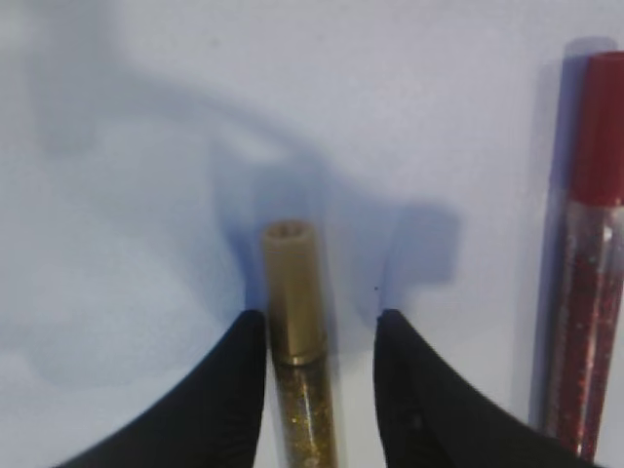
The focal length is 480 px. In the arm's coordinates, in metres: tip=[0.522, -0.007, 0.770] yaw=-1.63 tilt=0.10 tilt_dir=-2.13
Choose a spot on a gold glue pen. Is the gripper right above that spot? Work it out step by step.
Gold glue pen: at (294, 331)
Going straight down, the gripper lands at: (321, 344)
Offset right in the image ≈ -0.006 m
Offset up in the image ≈ 0.008 m
Image right, in the arm's axes = (cos(yaw), sin(yaw)) = (cos(-1.63), sin(-1.63)) = (-0.059, -0.998)
Image up, in the arm's axes = (-sin(yaw), cos(yaw)) = (0.998, -0.059)
Move = offset right * image right + offset up * image up = -0.006 * (-0.059, -0.998) + 0.008 * (0.998, -0.059) = (0.008, 0.006) m
New position = tip + move = (0.522, -0.007) + (0.008, 0.006) = (0.530, -0.001) m
Length of the move = sqrt(0.008^2 + 0.006^2) = 0.010 m
Lined up (within 0.02 m)? 0.010 < 0.02, so yes
